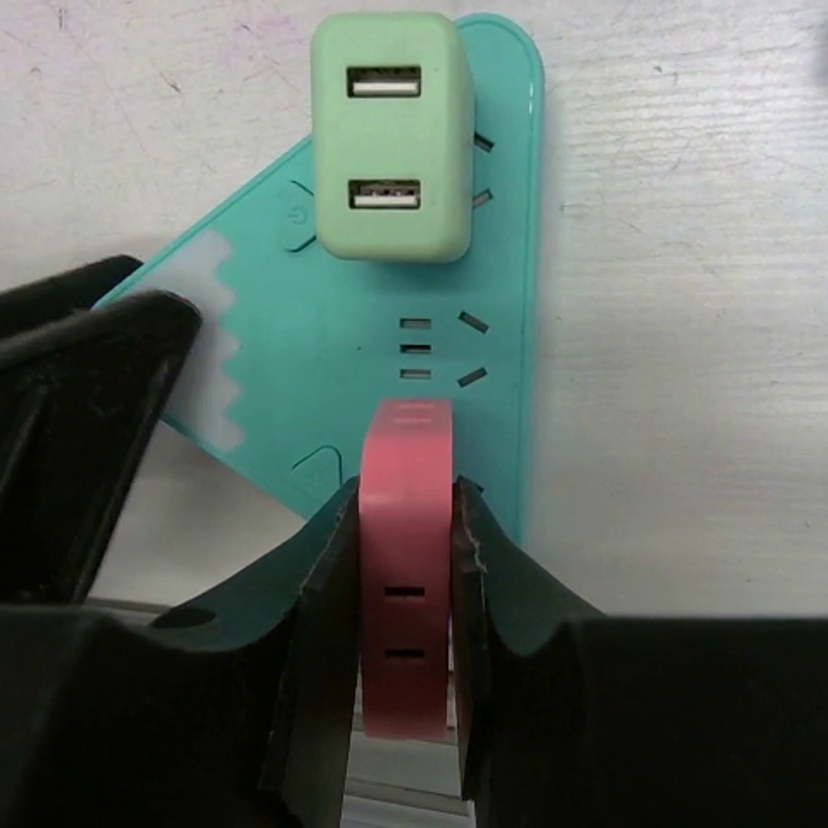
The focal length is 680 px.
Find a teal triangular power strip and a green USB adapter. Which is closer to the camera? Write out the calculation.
Teal triangular power strip: pixel (311, 337), depth ≈ 16.7 cm
Green USB adapter: pixel (392, 73), depth ≈ 11.1 cm
Comparison: 11.1 < 16.7
Closer to the camera: green USB adapter
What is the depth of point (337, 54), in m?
0.109
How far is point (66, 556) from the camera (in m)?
0.153
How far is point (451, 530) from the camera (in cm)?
11.7
